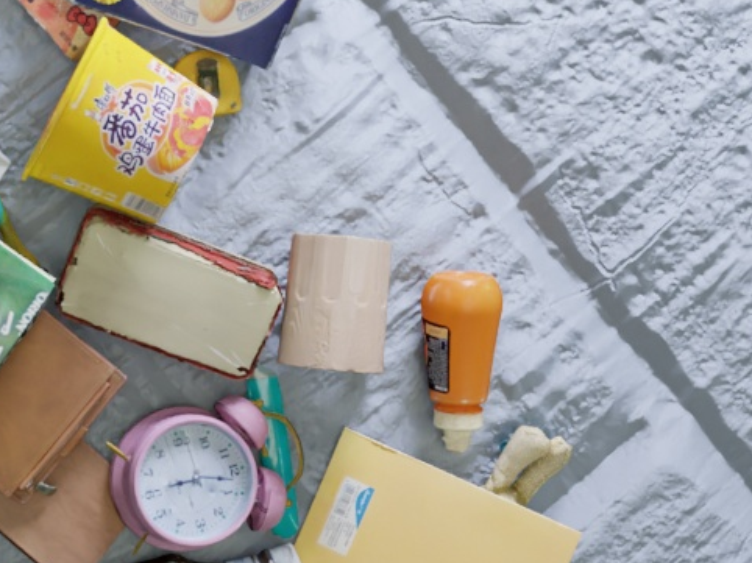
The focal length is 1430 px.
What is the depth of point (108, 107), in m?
1.038
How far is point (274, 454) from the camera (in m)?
1.175
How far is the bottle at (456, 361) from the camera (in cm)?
117.8
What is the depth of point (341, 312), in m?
1.097
